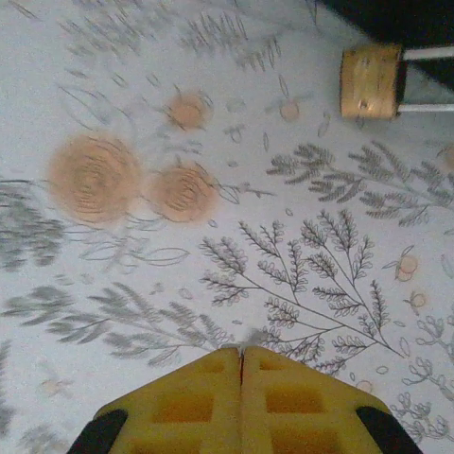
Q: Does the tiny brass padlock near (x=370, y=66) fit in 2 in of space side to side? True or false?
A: True
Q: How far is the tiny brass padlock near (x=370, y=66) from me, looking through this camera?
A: About 6.1 in
